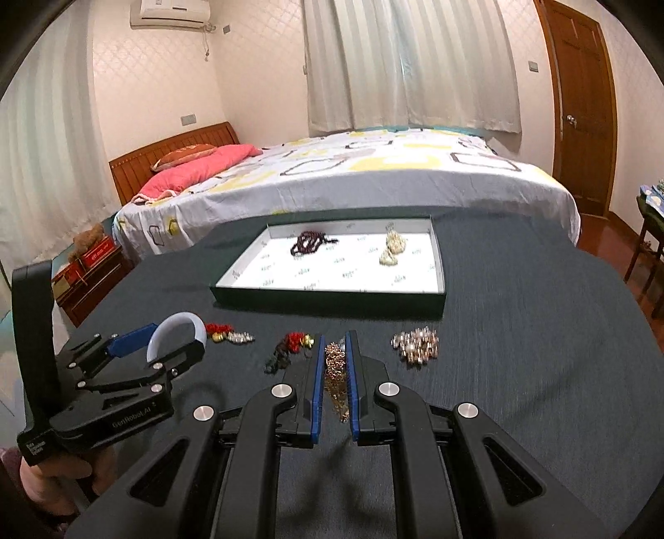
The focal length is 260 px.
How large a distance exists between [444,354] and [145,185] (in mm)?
1724

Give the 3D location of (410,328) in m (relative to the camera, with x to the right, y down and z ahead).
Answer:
(0.083, 0.057, 0.272)

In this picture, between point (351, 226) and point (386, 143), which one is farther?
point (386, 143)

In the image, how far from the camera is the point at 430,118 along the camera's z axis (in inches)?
58.69

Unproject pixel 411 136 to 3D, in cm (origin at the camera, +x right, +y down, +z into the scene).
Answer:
(43.5, -81.7, 125.7)

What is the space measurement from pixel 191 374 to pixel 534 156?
2.367m

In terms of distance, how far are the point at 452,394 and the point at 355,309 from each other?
14.9 cm

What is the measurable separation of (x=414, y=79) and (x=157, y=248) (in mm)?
1933

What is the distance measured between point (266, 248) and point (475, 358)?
414mm

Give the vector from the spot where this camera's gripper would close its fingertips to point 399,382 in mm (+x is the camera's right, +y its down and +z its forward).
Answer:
(59, 63, 91)

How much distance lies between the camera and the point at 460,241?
409mm

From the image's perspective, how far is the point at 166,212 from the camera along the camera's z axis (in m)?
0.889

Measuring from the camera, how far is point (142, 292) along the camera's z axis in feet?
1.479

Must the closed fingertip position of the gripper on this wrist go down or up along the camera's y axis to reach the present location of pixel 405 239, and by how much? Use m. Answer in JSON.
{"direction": "up", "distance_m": 0.103}

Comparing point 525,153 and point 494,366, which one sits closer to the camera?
point 494,366

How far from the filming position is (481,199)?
0.516 meters

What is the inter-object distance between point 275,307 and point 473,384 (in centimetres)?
26.0

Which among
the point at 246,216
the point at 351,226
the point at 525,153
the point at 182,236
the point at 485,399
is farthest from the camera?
the point at 525,153

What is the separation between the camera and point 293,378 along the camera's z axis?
3.32 inches

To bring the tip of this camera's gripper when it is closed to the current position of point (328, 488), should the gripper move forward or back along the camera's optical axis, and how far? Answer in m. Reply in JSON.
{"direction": "forward", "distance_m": 0.019}

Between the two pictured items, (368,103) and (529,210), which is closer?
(529,210)

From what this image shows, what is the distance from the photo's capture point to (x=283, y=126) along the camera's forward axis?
191.1 cm

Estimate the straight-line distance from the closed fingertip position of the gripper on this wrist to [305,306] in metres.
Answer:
0.194

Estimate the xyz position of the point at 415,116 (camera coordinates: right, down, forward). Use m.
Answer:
(0.586, -1.192, 1.533)

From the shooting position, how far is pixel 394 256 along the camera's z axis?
1.286 ft

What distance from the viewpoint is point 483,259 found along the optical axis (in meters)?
0.355

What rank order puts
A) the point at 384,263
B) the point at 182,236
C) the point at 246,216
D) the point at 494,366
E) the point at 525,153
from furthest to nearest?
1. the point at 525,153
2. the point at 182,236
3. the point at 246,216
4. the point at 384,263
5. the point at 494,366
